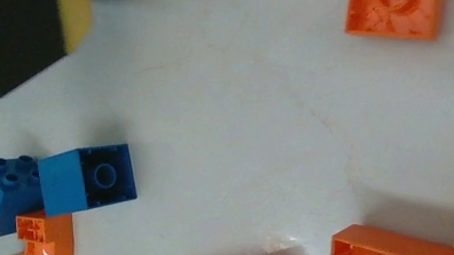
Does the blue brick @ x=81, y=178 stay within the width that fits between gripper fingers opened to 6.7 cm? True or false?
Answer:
True.
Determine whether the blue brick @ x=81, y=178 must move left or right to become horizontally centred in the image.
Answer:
Right.
